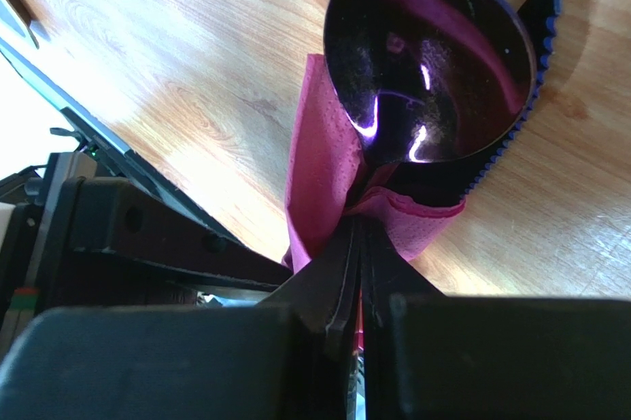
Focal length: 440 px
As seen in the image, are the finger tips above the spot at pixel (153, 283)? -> Yes.
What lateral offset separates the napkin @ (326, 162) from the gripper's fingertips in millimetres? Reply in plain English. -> Should be 9mm left.
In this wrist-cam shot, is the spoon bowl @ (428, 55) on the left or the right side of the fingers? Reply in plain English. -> I'm going with right.
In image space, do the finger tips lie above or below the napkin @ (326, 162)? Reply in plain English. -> In the photo, the finger tips are below the napkin @ (326, 162).
